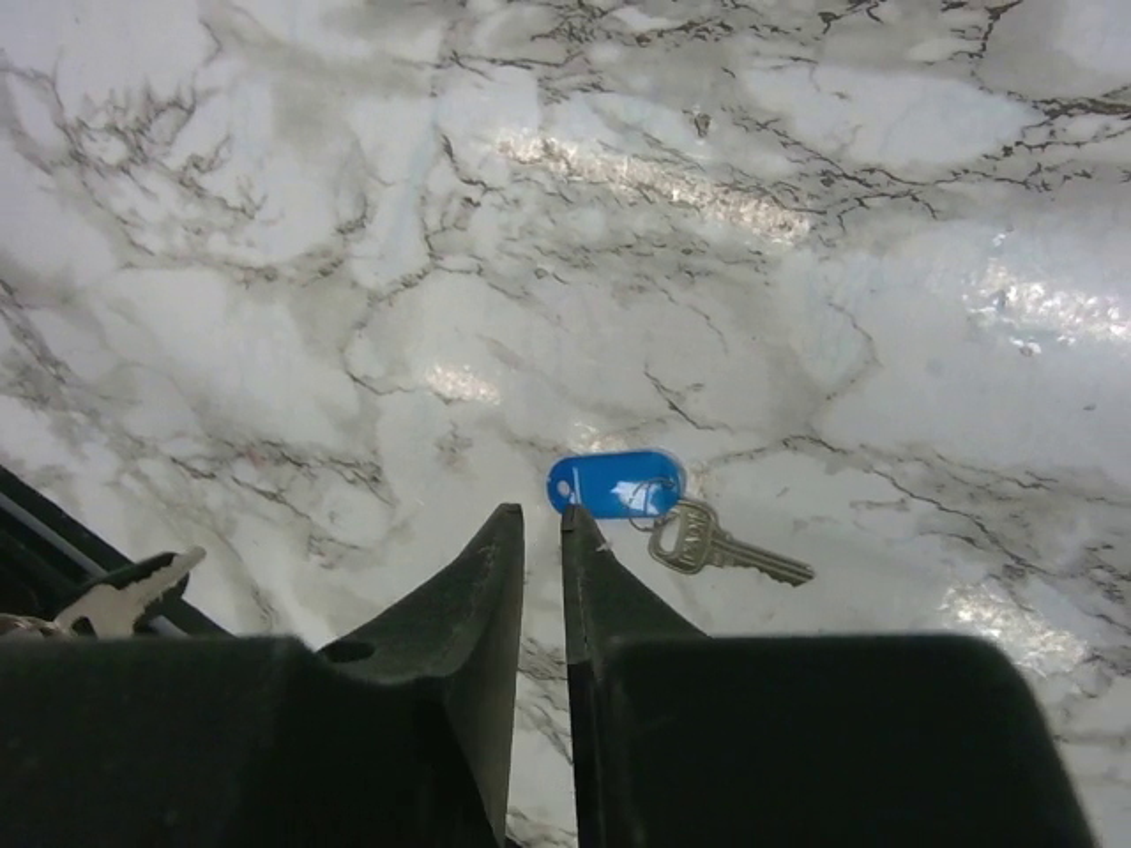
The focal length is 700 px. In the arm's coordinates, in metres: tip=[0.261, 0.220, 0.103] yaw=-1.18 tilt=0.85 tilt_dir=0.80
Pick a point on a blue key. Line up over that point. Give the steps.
Blue key: pixel (633, 484)
Spot straight below the gripper: (659, 462)
Offset right in the picture ≈ -0.007 m
Offset up in the picture ≈ -0.007 m
Picture right, in the arm's axes = (cos(yaw), sin(yaw)) = (cos(-1.18), sin(-1.18)) = (0.381, -0.925)
Picture up, in the arm's axes = (-sin(yaw), cos(yaw)) = (0.925, 0.381)
Move = offset right × picture right + offset up × picture up = -0.007 × (0.381, -0.925) + (-0.007) × (0.925, 0.381) = (-0.009, 0.004) m
Goal = tip + move = (0.261, 0.220) + (-0.009, 0.004) = (0.252, 0.224) m
Length of the move = √((-0.009)² + 0.004²) = 0.010 m
Lined up before moving (within 0.02 m)? 0.010 < 0.02, so yes
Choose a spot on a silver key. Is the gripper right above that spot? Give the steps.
Silver key: pixel (700, 546)
Spot straight below the gripper: (659, 462)
Offset right in the picture ≈ 0.012 m
Offset up in the picture ≈ -0.029 m
Picture right, in the arm's axes = (cos(yaw), sin(yaw)) = (cos(-1.18), sin(-1.18)) = (0.381, -0.925)
Picture up, in the arm's axes = (-sin(yaw), cos(yaw)) = (0.925, 0.381)
Move = offset right × picture right + offset up × picture up = 0.012 × (0.381, -0.925) + (-0.029) × (0.925, 0.381) = (-0.022, -0.022) m
Goal = tip + move = (0.261, 0.220) + (-0.022, -0.022) = (0.239, 0.198) m
Length of the move = √((-0.022)² + (-0.022)²) = 0.031 m
Lined up (within 0.02 m)? 0.031 ≥ 0.02, so no
